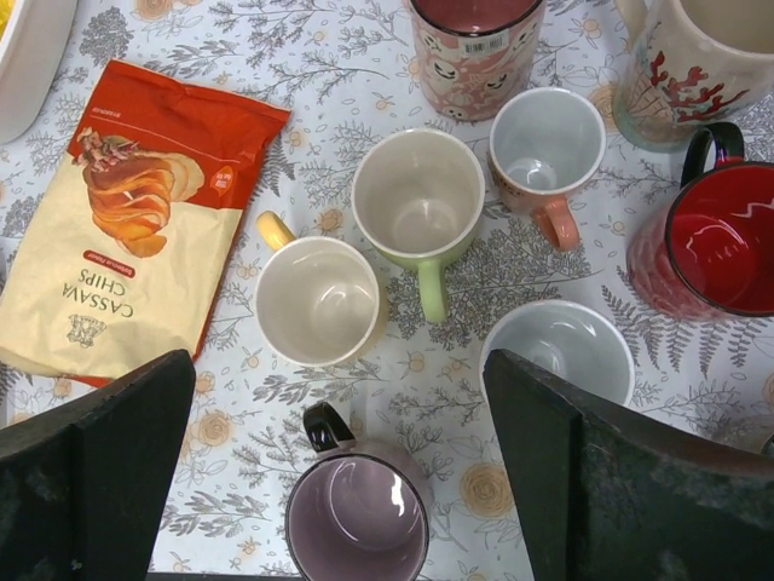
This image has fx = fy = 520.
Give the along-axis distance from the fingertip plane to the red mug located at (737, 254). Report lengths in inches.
6.8 in
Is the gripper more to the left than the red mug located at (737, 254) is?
yes
